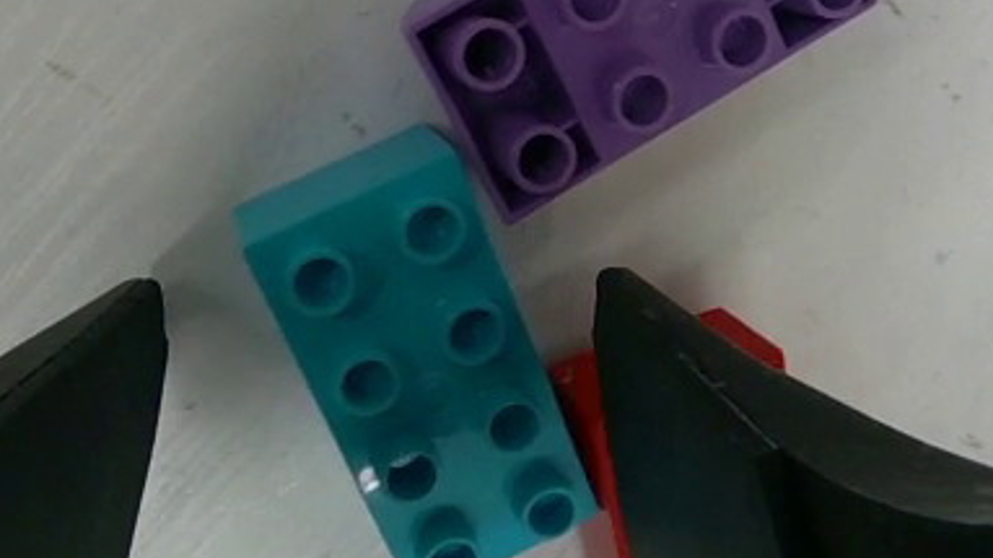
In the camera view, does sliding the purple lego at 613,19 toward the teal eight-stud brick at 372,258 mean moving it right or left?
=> Left
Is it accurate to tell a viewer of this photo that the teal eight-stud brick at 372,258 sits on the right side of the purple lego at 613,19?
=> No
